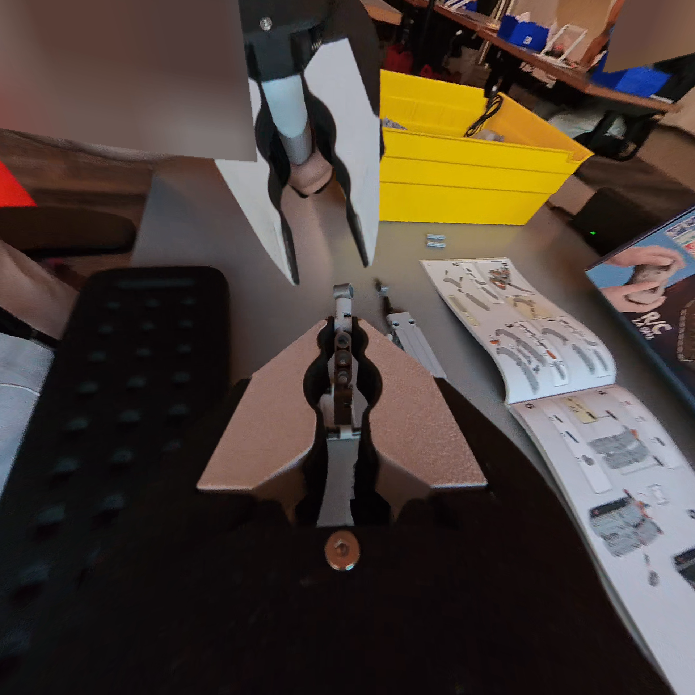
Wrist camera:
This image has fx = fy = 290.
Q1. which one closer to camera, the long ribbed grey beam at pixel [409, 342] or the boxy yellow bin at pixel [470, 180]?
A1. The long ribbed grey beam

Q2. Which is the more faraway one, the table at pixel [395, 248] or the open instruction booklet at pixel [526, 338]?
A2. The table

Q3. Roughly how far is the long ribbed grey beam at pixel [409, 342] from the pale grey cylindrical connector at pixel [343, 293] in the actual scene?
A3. About 130 mm

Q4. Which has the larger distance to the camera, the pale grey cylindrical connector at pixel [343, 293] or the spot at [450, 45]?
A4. The spot at [450, 45]

